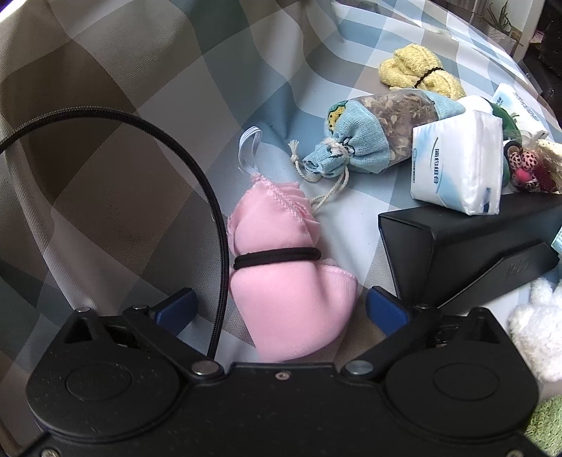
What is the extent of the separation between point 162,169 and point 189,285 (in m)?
0.07

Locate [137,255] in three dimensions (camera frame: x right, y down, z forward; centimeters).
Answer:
(-7.4, 1.4, 11.6)

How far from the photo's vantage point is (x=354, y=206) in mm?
163

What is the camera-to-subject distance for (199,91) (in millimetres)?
133

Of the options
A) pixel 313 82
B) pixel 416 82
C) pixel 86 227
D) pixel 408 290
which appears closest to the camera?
pixel 86 227

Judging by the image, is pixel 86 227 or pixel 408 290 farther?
pixel 408 290

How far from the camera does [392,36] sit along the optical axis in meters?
0.28

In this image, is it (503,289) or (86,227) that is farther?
(503,289)

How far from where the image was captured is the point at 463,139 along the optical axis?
99mm

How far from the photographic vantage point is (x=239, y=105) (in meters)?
0.17

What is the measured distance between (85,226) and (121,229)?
1.9 centimetres

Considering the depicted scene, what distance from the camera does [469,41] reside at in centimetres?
32.4

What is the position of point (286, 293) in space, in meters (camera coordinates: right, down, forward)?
(0.001, 0.028, 0.111)

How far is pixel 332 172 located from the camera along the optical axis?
0.15 m

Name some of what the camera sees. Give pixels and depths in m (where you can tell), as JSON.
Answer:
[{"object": "black case", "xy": [467, 246], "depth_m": 0.099}, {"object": "cable", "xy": [211, 197]}, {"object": "tissue pack", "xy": [457, 165], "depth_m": 0.105}, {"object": "checked tablecloth", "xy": [148, 140]}]

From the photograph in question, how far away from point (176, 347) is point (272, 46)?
0.22m

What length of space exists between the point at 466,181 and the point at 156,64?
164 millimetres

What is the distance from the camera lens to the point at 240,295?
0.12 m
